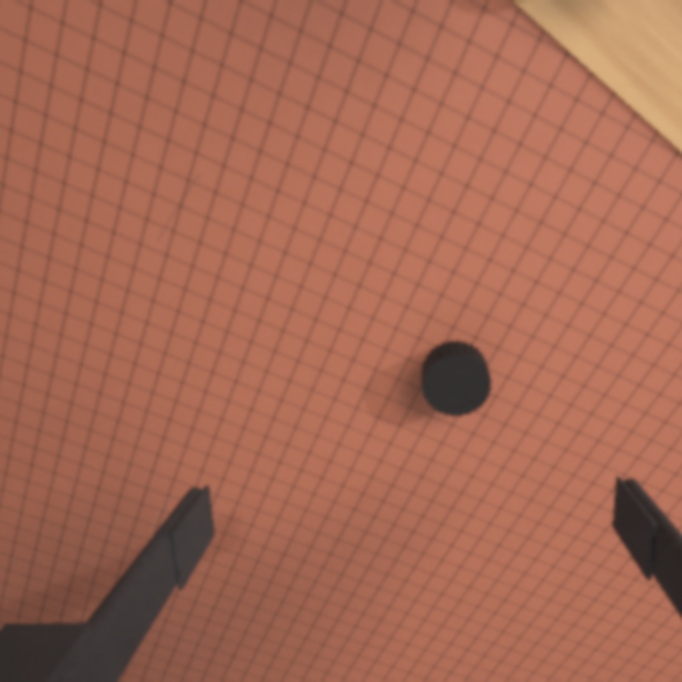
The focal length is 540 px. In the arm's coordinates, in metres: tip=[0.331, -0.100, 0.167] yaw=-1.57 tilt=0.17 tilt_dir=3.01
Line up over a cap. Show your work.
Cap: pixel (455, 377)
Spot straight below the gripper: (414, 378)
Offset right in the image ~ 0.015 m
Offset up in the image ~ 0.007 m
Image right, in the arm's axes = (cos(yaw), sin(yaw)) = (cos(-1.57), sin(-1.57)) = (0.001, -1.000)
Image up, in the arm's axes = (-sin(yaw), cos(yaw)) = (1.000, 0.001)
Move = offset right * image right + offset up * image up = 0.015 * (0.001, -1.000) + 0.007 * (1.000, 0.001) = (0.007, -0.015) m
Target = tip + move = (0.331, -0.100) + (0.007, -0.015) = (0.338, -0.115) m
Length of the move = sqrt(0.007**2 + (-0.015)**2) = 0.017 m
Lined up before the move (within 0.02 m)? 0.017 < 0.02, so yes
